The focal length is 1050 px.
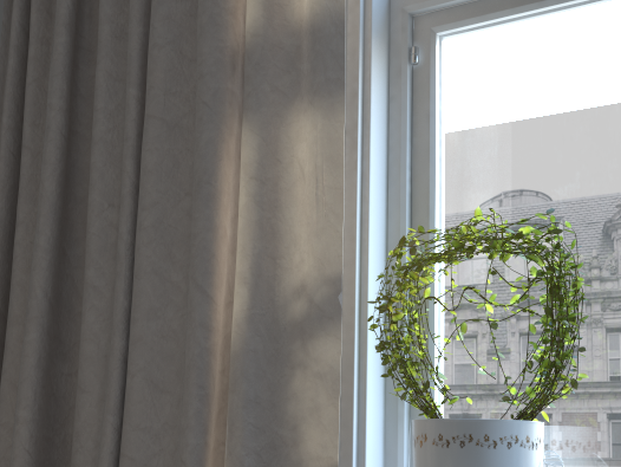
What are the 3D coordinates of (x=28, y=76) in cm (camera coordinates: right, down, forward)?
(-58, -32, 216)

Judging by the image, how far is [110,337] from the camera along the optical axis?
1901 millimetres

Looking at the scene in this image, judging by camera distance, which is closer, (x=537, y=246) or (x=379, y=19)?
(x=537, y=246)

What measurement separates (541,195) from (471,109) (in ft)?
0.75

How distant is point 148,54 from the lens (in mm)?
1956

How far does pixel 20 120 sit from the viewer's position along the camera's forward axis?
218 centimetres

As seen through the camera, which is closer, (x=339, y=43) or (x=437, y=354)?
(x=339, y=43)

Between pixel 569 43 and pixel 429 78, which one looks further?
pixel 429 78

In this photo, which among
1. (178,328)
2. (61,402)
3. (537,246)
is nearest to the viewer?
(537,246)

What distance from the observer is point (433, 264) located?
1953 mm

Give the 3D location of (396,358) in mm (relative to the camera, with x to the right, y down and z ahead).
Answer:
(146, 214, 1779)

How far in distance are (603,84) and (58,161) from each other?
3.35 ft

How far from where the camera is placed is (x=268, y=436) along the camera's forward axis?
66.1 inches

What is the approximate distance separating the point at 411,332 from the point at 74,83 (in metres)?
0.86

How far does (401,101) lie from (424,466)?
72cm

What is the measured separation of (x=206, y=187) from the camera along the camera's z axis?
1.78m

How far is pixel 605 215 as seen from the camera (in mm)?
1804

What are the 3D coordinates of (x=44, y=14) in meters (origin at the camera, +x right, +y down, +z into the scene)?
(-0.55, -0.45, 2.20)

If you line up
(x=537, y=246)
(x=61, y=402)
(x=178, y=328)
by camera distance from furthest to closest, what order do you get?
(x=61, y=402)
(x=178, y=328)
(x=537, y=246)

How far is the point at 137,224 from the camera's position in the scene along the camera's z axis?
1.89 metres

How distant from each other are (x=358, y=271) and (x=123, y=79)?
0.60 m

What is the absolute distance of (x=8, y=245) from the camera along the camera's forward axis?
2.11 metres

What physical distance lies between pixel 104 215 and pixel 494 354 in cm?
77
